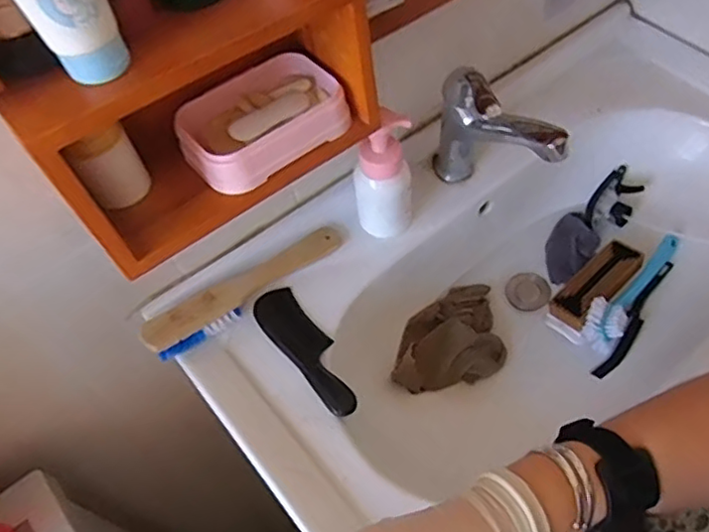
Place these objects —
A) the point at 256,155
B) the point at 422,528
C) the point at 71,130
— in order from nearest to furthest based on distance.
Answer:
the point at 422,528 → the point at 71,130 → the point at 256,155

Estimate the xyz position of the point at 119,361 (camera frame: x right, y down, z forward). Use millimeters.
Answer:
(-250, 105, 710)

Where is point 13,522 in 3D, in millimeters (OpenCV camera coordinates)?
(-330, 254, 653)

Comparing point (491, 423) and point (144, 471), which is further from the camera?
point (144, 471)

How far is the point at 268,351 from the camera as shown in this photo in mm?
671

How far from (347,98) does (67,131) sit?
0.235 meters

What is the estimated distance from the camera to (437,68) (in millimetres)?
741

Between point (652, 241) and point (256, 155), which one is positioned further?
point (652, 241)

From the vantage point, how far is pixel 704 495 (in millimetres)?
324

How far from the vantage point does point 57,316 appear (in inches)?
25.19

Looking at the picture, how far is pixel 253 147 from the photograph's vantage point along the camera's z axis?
0.510m

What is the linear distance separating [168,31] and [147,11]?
17 mm

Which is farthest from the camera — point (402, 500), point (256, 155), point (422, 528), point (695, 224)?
point (695, 224)

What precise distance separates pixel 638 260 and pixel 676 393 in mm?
452

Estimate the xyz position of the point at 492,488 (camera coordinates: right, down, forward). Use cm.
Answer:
(7.2, 11.7, 31.1)

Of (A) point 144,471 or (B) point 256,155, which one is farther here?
(A) point 144,471

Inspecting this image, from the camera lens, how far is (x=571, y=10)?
2.740ft

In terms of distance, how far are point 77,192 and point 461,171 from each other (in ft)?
1.528

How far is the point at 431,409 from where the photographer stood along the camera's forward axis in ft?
2.299

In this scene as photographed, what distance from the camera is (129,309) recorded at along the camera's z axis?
0.684 metres

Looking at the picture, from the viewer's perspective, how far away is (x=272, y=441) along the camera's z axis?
24.03 inches

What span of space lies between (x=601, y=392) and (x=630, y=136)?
1.227ft

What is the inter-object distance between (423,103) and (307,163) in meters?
0.267
